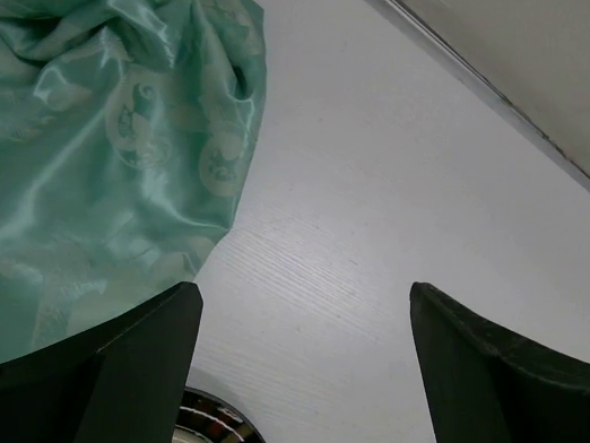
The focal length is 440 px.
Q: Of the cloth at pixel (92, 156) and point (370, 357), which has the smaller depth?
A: The cloth at pixel (92, 156).
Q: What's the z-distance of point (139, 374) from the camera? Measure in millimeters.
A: 102 mm.
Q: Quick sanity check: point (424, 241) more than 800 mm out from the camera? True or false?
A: False.
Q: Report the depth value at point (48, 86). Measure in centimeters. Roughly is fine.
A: 31 cm.
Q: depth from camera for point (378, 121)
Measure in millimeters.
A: 473 mm.
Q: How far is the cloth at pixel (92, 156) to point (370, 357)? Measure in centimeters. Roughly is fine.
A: 30 cm.
